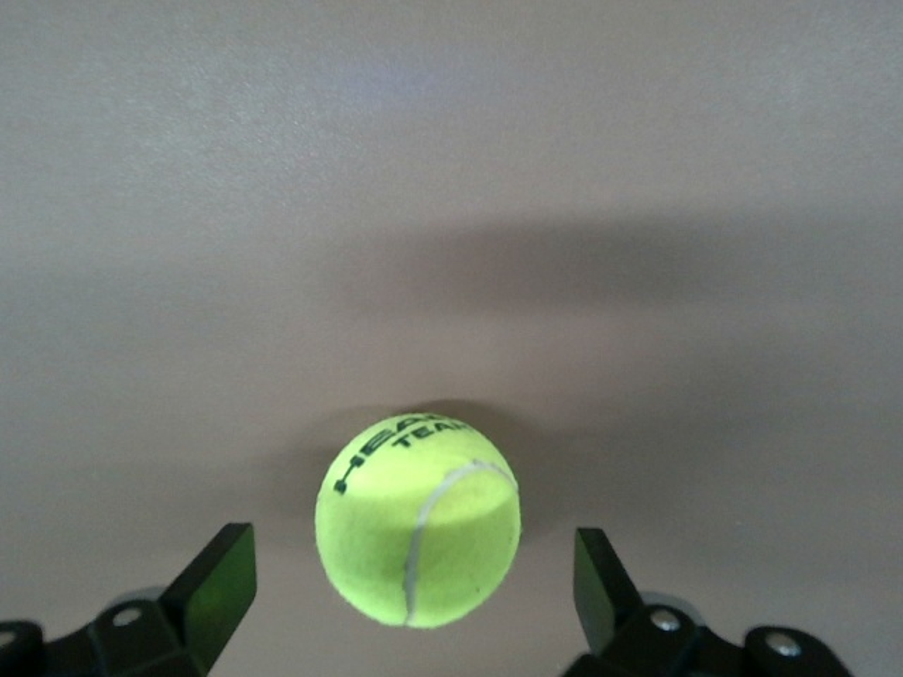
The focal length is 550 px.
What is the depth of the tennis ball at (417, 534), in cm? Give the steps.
Actual size ≈ 6.4 cm
Edges: (417, 413), (417, 626)
Size in the image = 626 − 413 = 213 px
Depth = focal length × actual size / size in the image = 550 × 6.4 / 213 = 16.5 cm
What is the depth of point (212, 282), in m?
0.19
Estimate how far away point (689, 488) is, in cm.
21.5
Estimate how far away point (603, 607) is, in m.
0.12
